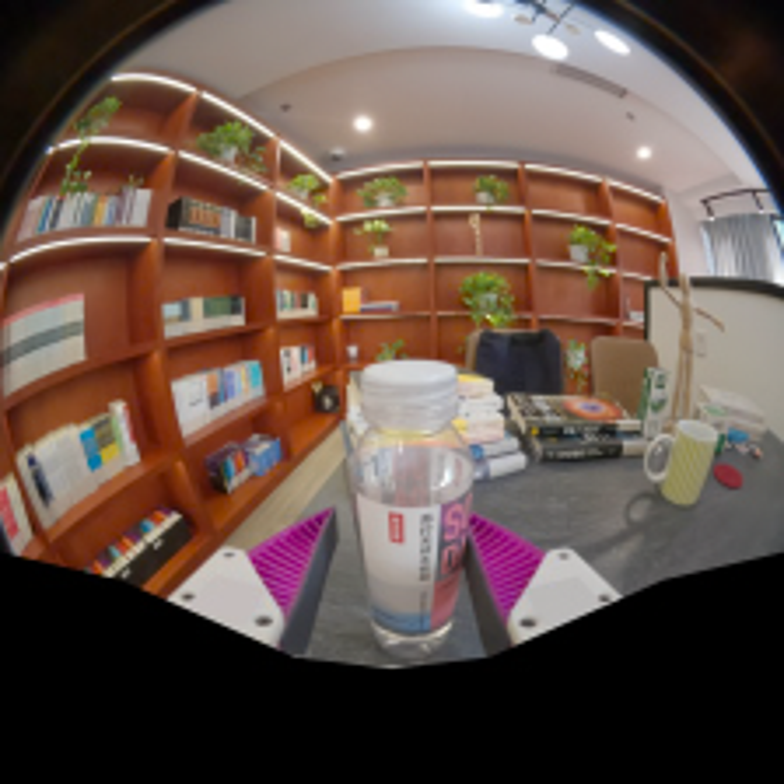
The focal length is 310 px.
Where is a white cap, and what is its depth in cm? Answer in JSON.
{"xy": [397, 393], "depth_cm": 10.3}
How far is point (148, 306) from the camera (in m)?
0.90
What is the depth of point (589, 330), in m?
2.25
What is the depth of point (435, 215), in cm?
227.5
